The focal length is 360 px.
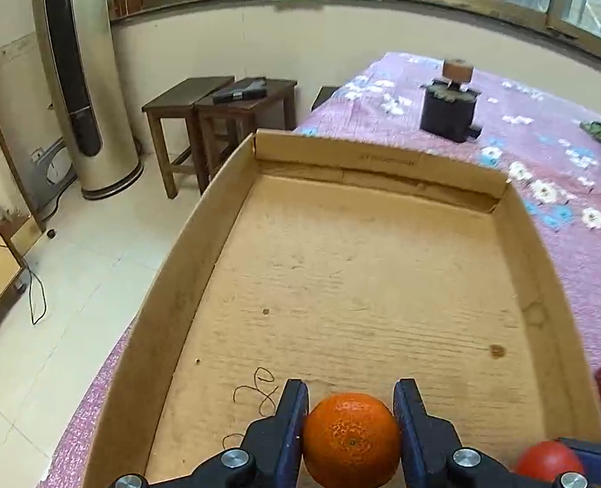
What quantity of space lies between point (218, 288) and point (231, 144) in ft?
4.91

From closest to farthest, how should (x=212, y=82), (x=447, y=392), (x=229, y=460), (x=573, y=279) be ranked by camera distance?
(x=229, y=460) < (x=447, y=392) < (x=573, y=279) < (x=212, y=82)

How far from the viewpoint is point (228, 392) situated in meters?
0.15

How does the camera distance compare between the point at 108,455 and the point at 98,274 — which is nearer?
the point at 108,455

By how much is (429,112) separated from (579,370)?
12.13 inches

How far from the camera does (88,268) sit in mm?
1324

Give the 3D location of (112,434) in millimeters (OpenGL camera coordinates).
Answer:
(-74, -67, -109)

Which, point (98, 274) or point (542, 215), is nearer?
point (542, 215)

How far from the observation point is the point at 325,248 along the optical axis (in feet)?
0.73

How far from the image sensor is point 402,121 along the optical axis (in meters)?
0.40

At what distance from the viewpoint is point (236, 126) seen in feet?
5.04

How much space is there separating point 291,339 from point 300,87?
144.7cm

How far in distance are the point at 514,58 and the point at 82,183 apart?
6.662 feet

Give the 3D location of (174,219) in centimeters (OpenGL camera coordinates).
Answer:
(-54.7, 11.6, -150.9)

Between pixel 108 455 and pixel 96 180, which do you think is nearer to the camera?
pixel 108 455

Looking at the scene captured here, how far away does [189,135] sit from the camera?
1.34 meters

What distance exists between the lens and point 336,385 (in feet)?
0.51

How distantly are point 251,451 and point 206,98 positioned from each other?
1407mm

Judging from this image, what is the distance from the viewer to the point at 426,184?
0.27m

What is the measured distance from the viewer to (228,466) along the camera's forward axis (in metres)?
0.07

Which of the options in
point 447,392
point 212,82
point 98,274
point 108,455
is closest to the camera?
point 108,455

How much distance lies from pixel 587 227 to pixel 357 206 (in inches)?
8.81

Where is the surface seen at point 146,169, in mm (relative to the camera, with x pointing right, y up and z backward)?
(-850, 429, -1844)
